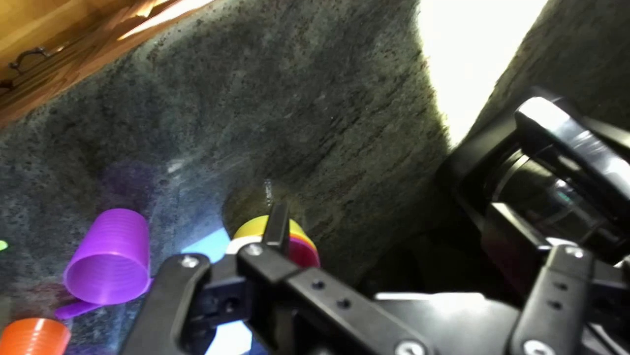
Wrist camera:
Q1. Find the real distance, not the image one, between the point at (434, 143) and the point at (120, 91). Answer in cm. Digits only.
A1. 37.4

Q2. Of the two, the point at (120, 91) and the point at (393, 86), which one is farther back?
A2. point at (393, 86)

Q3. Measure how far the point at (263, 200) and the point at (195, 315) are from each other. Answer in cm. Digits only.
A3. 37.1

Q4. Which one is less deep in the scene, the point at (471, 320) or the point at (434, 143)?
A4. point at (471, 320)

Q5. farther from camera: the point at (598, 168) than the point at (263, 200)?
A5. no

